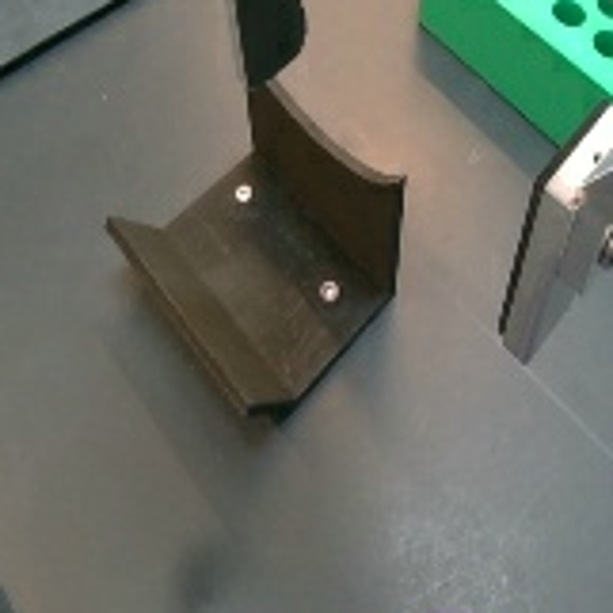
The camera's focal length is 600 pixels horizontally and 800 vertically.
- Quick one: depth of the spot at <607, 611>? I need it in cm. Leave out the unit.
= 26.1
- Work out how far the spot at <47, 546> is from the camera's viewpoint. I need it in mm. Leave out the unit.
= 292
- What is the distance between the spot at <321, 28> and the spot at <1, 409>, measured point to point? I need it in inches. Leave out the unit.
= 11.3
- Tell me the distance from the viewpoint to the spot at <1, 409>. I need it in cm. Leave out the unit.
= 32.4
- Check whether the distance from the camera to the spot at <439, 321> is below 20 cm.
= No
